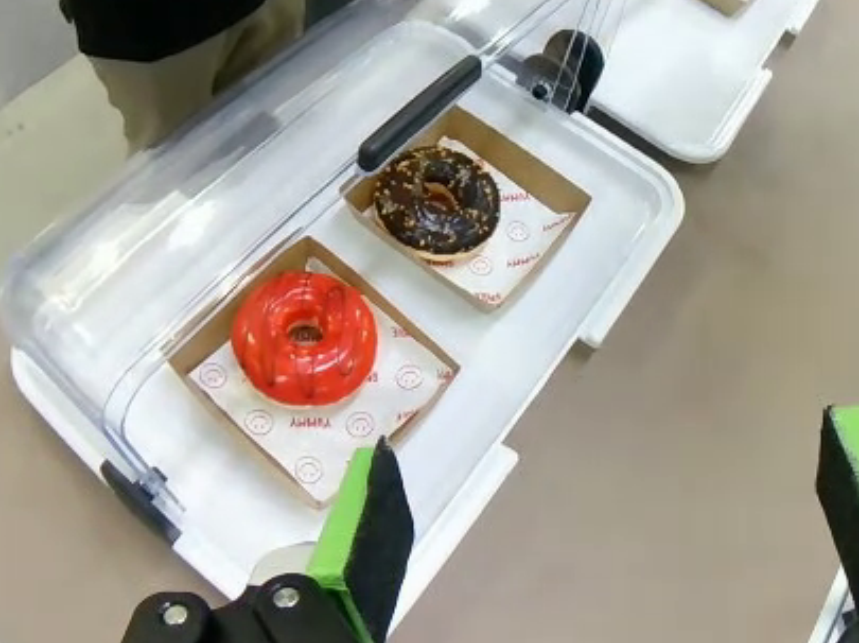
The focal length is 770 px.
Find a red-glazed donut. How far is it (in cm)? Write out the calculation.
Location: (304, 332)
Opposite edges: (232, 339), (376, 339)
Size in pixels = 376 − 232 = 144 px
Real size ≈ 9.5 cm
Depth = focal length × real size / size in pixels = 770 × 9.5 / 144 = 50.8 cm
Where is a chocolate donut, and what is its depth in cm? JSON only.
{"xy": [437, 200], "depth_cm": 59.1}
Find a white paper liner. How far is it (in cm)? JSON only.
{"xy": [310, 440], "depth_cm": 45.8}
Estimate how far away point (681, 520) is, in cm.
53.8
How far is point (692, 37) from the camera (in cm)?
91.9
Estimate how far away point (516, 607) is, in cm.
45.6
